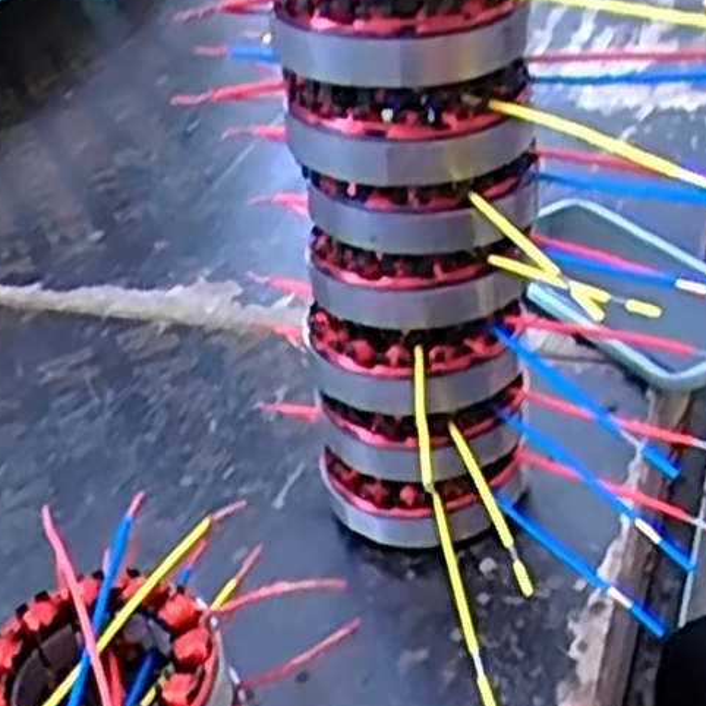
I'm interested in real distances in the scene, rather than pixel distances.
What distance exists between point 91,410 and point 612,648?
0.297 meters

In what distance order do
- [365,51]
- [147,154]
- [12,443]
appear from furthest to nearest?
[147,154] > [12,443] > [365,51]

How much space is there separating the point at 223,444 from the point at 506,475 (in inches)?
6.08

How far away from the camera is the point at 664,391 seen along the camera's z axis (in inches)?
21.25

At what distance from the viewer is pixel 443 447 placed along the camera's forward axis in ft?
1.469

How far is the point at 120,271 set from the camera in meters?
0.708

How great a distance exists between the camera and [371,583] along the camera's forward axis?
18.71 inches

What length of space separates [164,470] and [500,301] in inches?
7.87

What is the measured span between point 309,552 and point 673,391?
18.5 centimetres

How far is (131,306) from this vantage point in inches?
26.44

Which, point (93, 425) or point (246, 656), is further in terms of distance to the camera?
point (93, 425)

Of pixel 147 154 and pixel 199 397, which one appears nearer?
pixel 199 397

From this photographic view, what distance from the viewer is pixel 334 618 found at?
461mm

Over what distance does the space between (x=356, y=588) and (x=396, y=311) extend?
125 millimetres

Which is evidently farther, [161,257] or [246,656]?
[161,257]

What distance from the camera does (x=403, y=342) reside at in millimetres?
430

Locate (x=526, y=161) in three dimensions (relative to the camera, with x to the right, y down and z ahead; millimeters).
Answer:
(61, -68, 405)

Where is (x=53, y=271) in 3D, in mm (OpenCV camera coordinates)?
(-190, -51, 718)

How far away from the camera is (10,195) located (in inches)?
32.28

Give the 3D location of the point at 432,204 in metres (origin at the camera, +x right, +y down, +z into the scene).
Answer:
(0.028, -0.052, 0.400)

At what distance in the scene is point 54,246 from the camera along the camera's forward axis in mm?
745

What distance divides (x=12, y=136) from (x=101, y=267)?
267 millimetres

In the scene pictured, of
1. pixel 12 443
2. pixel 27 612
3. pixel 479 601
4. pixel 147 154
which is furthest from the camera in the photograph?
pixel 147 154
